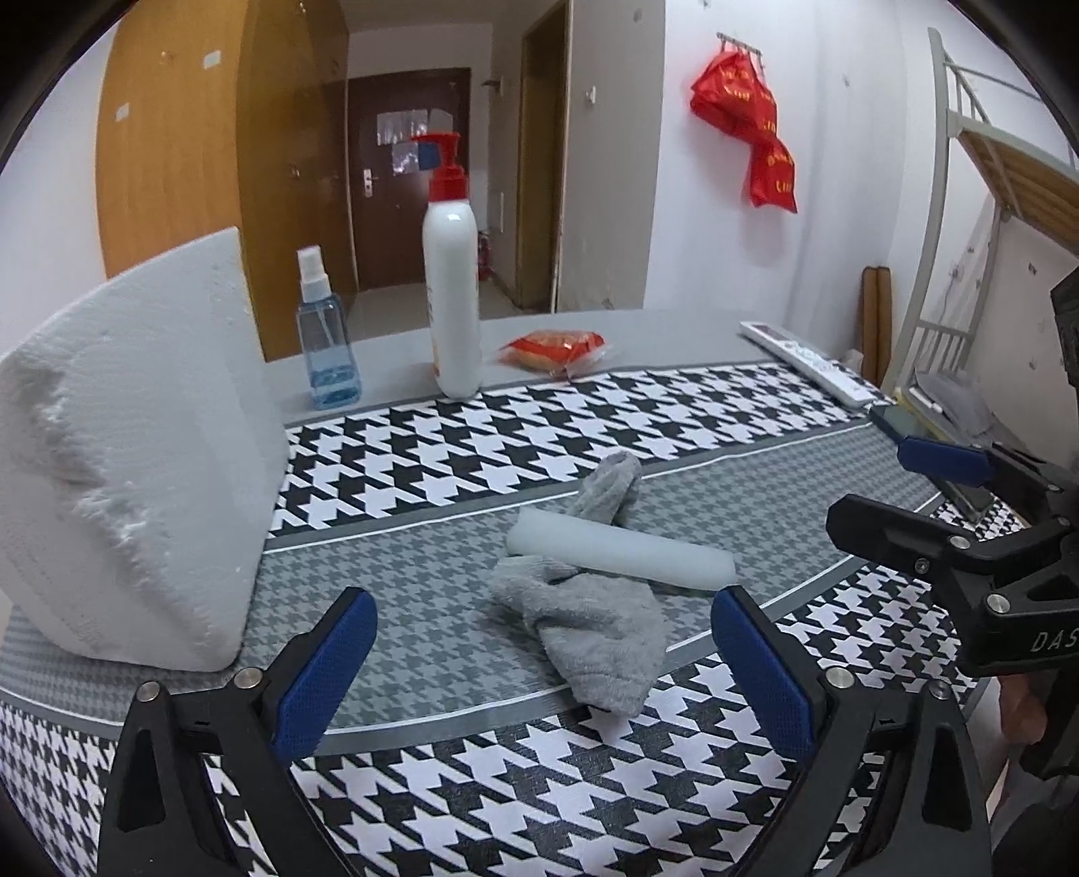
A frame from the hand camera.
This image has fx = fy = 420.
After the white remote and the white foam bar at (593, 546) trade places, the white foam bar ends up on which side of where it started in the image, right or left?
[A] right
[B] left
[A]
Seen from the reverse side of a transparent slide of this photo, which side of the white foam bar is the white remote on: left or right?
[A] right
[B] left
[B]
Would the white remote lead if the white foam bar and the white remote got reeled in toward the camera together?
[A] no
[B] yes
[A]
